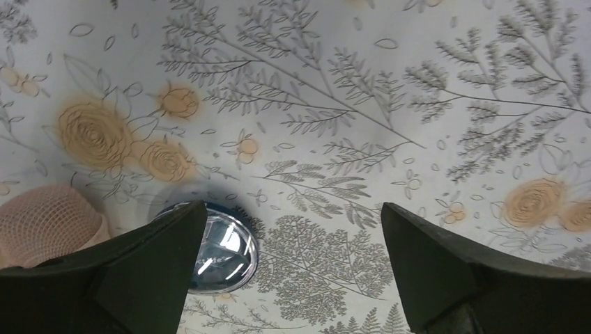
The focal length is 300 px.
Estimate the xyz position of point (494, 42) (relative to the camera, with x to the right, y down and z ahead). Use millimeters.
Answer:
(101, -65, 151)

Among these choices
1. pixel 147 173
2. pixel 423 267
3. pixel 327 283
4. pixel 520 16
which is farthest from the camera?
pixel 327 283

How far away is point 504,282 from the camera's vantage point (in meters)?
0.06

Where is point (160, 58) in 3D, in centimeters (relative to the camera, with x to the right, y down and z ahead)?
(-7.0, -5.8, 15.3)

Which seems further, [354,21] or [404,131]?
[404,131]

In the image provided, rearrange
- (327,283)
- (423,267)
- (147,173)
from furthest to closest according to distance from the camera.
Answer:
(327,283) > (147,173) > (423,267)

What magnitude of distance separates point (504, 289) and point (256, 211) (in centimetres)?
15.4

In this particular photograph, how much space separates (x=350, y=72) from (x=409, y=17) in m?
0.04

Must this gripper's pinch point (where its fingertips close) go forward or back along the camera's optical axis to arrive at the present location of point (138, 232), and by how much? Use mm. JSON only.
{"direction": "back", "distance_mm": 50}

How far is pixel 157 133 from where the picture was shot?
0.17 meters

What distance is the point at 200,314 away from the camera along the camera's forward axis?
0.806 feet

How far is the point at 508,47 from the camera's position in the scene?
0.15 metres

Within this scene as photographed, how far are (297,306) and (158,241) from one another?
17.5 centimetres

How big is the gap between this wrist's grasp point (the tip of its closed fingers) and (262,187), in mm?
46

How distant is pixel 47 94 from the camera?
160mm

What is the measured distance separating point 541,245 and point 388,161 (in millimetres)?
141

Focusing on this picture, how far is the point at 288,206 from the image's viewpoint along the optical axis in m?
0.20

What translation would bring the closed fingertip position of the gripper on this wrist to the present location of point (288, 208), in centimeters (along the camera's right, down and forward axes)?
(-0.3, 0.6, 4.8)

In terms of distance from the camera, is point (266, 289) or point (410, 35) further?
point (266, 289)

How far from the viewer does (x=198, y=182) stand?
0.614ft

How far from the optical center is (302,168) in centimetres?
18.4

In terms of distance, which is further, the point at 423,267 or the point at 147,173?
the point at 147,173

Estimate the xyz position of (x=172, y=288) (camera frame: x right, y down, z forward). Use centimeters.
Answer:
(-4.5, 4.3, 10.9)

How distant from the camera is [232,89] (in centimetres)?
16.1

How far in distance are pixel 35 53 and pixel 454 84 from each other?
0.22 metres

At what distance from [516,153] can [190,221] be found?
0.622ft

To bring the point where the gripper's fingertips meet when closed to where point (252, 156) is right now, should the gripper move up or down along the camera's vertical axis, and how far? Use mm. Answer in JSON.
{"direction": "up", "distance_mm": 27}
